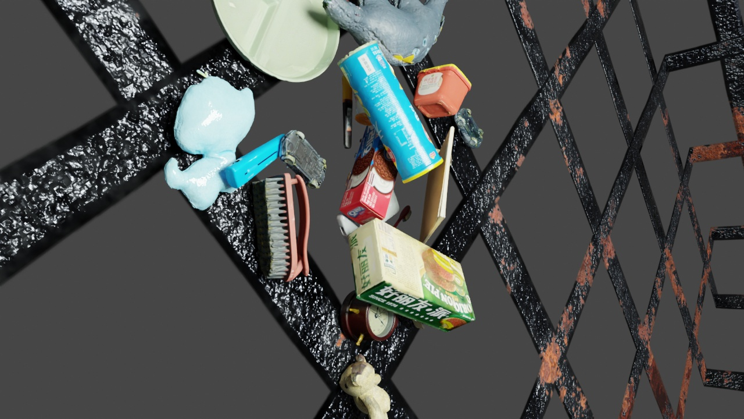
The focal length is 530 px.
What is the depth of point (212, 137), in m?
0.64
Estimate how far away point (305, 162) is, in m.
0.76
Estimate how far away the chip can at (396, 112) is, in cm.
82.0
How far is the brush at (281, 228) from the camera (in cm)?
72.9
